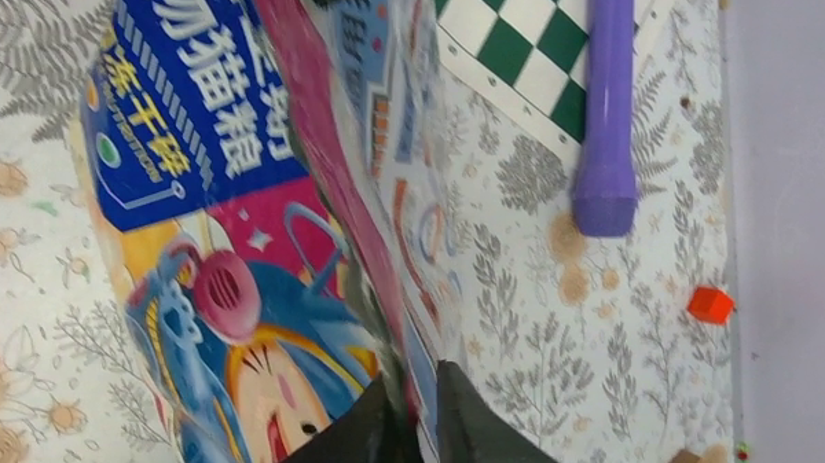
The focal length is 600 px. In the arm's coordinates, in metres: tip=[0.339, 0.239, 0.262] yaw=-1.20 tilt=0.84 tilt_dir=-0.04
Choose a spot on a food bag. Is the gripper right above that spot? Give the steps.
Food bag: pixel (259, 149)
Where the gripper would land: (262, 282)
Gap right in the picture ~ -0.030 m
Gap up in the picture ~ 0.060 m
Picture right, in the arm's axes = (cos(yaw), sin(yaw)) = (cos(-1.20), sin(-1.20)) = (0.362, -0.932)
Picture up, in the arm's axes = (-sin(yaw), cos(yaw)) = (0.932, 0.362)
Move = gap right * picture right + gap up * picture up = -0.030 * (0.362, -0.932) + 0.060 * (0.932, 0.362) = (0.045, 0.050) m
Target = tip + move = (0.339, 0.239) + (0.045, 0.050) = (0.384, 0.289) m
Length of the move = sqrt(0.045**2 + 0.050**2) = 0.067 m
Lined up (within 0.02 m)? 0.067 >= 0.02, so no
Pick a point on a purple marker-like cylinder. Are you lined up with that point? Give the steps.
Purple marker-like cylinder: pixel (602, 190)
Where the gripper would land: (262, 282)
Gap right in the picture ~ 0.240 m
Gap up in the picture ~ 0.062 m
Picture right, in the arm's axes = (cos(yaw), sin(yaw)) = (cos(-1.20), sin(-1.20)) = (0.362, -0.932)
Picture up, in the arm's axes = (-sin(yaw), cos(yaw)) = (0.932, 0.362)
Move = gap right * picture right + gap up * picture up = 0.240 * (0.362, -0.932) + 0.062 * (0.932, 0.362) = (0.145, -0.201) m
Target = tip + move = (0.339, 0.239) + (0.145, -0.201) = (0.484, 0.038) m
Length of the move = sqrt(0.145**2 + (-0.201)**2) = 0.248 m
Lined up (within 0.02 m)? 0.248 >= 0.02, so no
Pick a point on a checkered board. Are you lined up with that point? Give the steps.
Checkered board: pixel (510, 4)
Where the gripper would land: (262, 282)
Gap right in the picture ~ 0.181 m
Gap up in the picture ~ 0.196 m
Picture right, in the arm's axes = (cos(yaw), sin(yaw)) = (cos(-1.20), sin(-1.20)) = (0.362, -0.932)
Picture up, in the arm's axes = (-sin(yaw), cos(yaw)) = (0.932, 0.362)
Move = gap right * picture right + gap up * picture up = 0.181 * (0.362, -0.932) + 0.196 * (0.932, 0.362) = (0.248, -0.098) m
Target = tip + move = (0.339, 0.239) + (0.248, -0.098) = (0.587, 0.141) m
Length of the move = sqrt(0.248**2 + (-0.098)**2) = 0.267 m
Lined up (within 0.02 m)? 0.267 >= 0.02, so no
